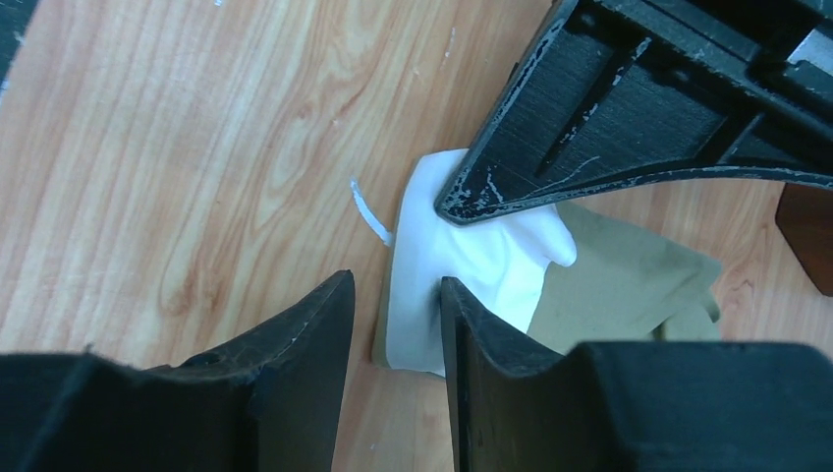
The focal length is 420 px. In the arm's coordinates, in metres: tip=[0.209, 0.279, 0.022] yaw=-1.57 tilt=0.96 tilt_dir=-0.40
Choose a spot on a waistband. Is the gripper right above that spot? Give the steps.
Waistband: at (481, 265)
Where the gripper would land: (392, 283)
Offset right in the image: about 0.032 m
Offset up in the image: about 0.006 m
Image right, in the arm's axes = (cos(yaw), sin(yaw)) = (cos(-1.57), sin(-1.57)) = (0.001, -1.000)
Image up, in the arm's axes = (-sin(yaw), cos(yaw)) = (1.000, 0.001)
Move = offset right * image right + offset up * image up = 0.032 * (0.001, -1.000) + 0.006 * (1.000, 0.001) = (0.006, -0.032) m
Goal = tip + move = (0.209, 0.279) + (0.006, -0.032) = (0.215, 0.247) m
Length of the move = sqrt(0.006^2 + (-0.032)^2) = 0.033 m
Lined up (within 0.02 m)? 0.033 >= 0.02, so no
